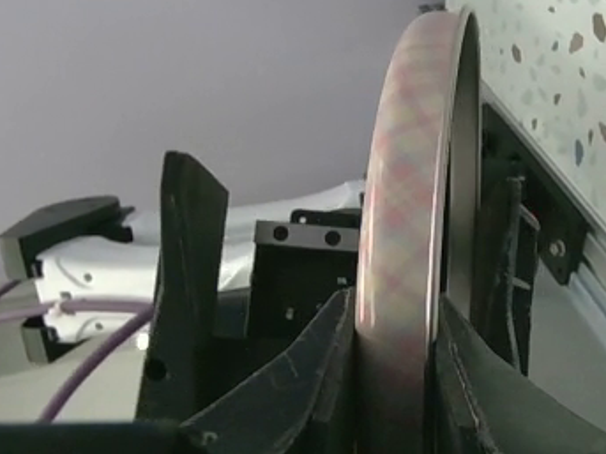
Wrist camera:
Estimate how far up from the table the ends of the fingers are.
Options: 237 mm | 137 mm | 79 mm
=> 237 mm
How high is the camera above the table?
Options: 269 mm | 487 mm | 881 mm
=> 269 mm
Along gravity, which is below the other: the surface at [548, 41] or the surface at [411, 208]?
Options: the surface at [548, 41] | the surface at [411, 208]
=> the surface at [548, 41]
